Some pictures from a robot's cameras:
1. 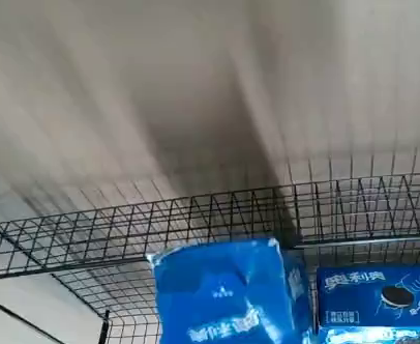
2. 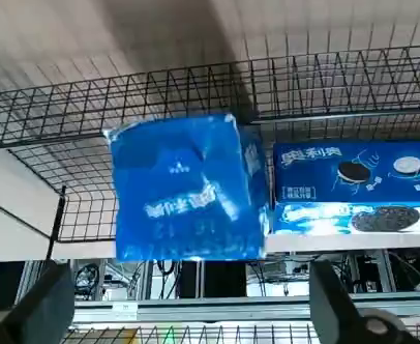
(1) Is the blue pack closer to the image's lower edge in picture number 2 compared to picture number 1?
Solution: No
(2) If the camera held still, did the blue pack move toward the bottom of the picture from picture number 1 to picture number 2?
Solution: No
